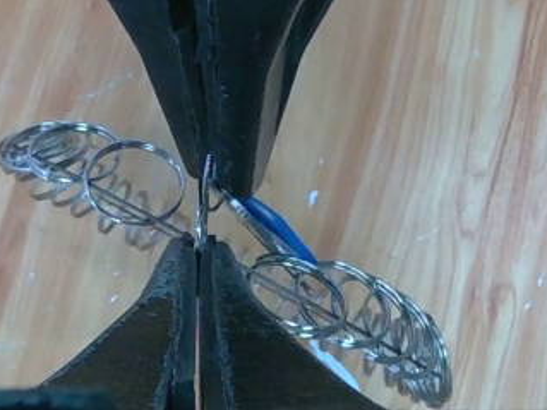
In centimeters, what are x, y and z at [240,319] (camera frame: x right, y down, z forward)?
(-0.5, 1.6, 10.3)

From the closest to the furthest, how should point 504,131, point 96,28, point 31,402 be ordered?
point 31,402
point 504,131
point 96,28

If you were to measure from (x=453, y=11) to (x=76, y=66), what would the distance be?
0.171 metres

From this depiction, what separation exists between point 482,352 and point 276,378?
22.9 cm

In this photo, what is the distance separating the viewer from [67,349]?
1.041ft

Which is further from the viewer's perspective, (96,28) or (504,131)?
(96,28)

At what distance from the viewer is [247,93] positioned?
11.1cm

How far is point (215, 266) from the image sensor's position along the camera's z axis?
128 mm

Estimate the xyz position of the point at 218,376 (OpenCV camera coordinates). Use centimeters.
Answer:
(-0.6, 1.9, 8.4)

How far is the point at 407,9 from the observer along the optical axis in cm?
32.3

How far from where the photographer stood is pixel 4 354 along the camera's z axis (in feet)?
1.053

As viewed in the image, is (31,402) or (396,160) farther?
(396,160)

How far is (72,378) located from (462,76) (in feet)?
0.868

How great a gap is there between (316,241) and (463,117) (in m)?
0.079

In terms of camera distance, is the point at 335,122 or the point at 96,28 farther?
the point at 96,28

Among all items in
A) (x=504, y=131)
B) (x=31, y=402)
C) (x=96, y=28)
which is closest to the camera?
(x=31, y=402)

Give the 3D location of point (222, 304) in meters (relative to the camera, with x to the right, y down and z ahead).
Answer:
(-0.008, 0.014, 0.109)

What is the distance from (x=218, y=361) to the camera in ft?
0.293

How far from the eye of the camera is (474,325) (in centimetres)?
29.8

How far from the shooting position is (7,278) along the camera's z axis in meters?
0.327

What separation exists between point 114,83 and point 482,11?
0.540 feet

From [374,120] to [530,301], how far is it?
9.4 centimetres

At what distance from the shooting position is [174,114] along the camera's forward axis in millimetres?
123
